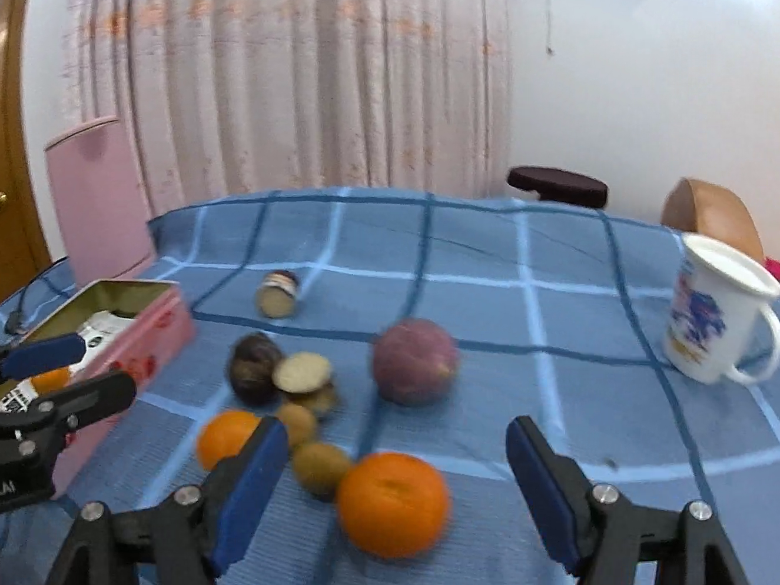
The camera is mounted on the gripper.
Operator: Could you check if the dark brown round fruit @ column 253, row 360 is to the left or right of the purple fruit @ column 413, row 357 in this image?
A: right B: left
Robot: B
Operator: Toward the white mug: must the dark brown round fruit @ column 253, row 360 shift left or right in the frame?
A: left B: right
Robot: B
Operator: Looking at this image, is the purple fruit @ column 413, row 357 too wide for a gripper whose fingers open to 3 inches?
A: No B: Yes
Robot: A
